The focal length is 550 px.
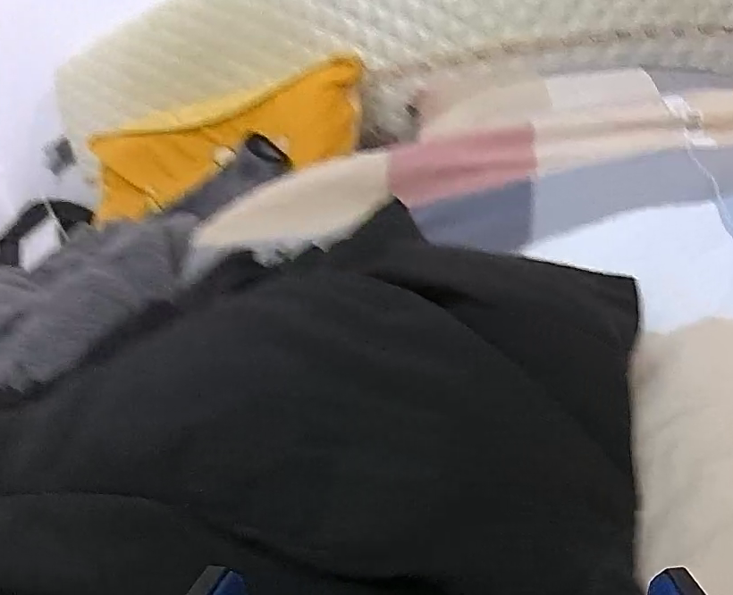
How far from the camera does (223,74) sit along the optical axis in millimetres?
1127

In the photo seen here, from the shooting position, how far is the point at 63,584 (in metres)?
0.195

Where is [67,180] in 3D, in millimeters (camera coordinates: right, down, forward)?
(-901, -397, 1472)

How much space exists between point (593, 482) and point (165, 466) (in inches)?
6.34

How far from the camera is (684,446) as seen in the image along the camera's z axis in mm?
248

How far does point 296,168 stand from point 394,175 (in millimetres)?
293

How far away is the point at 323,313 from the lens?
0.241 meters

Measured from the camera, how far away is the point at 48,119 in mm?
1381

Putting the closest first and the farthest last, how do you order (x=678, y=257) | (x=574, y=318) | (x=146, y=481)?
(x=146, y=481) → (x=574, y=318) → (x=678, y=257)

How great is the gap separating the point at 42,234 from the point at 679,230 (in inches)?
59.14

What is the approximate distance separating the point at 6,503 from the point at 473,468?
272 mm

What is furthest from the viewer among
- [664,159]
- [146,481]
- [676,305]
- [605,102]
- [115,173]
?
[115,173]

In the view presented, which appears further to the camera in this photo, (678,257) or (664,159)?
(664,159)

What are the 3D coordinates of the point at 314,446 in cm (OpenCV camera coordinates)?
(-1.8, 5.0, 18.2)

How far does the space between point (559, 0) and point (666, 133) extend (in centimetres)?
48.4

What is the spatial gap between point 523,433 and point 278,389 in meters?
0.093

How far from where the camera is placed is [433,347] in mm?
207

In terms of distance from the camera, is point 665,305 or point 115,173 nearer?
point 665,305

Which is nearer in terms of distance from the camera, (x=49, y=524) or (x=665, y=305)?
(x=49, y=524)

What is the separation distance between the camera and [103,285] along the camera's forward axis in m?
0.594

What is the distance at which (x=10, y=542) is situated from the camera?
22.6 cm

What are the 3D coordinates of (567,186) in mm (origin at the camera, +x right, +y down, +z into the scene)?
(211, -128, 565)

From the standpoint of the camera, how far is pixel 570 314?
0.231m
